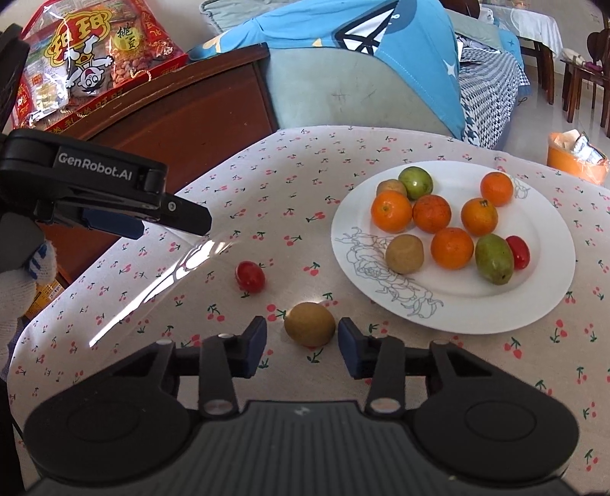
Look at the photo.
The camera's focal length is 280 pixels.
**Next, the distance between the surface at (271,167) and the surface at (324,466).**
36.8cm

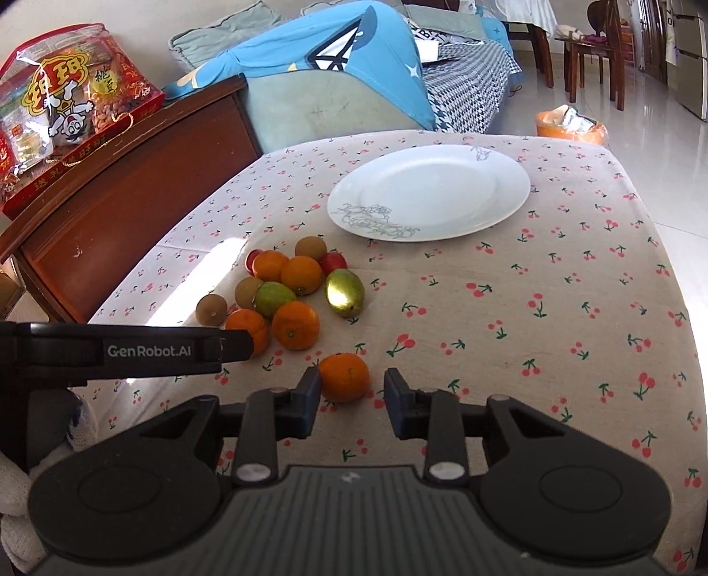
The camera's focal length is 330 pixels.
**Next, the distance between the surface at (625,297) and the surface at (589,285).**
2.9cm

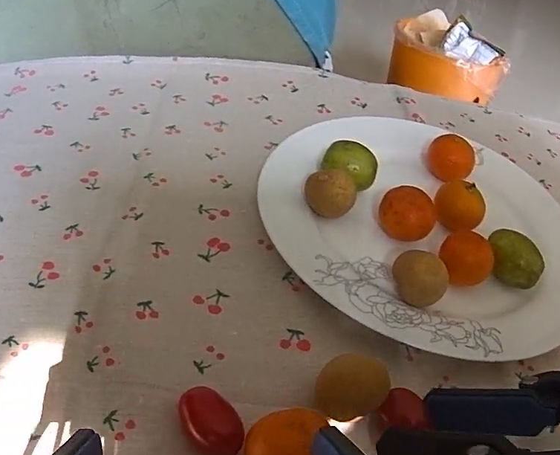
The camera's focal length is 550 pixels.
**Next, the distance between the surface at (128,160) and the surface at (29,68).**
15.7cm

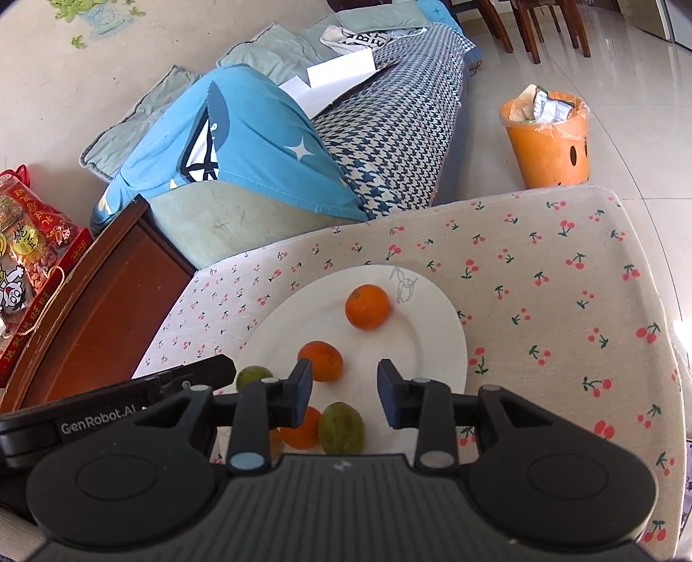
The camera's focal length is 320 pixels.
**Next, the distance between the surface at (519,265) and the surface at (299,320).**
18.9cm

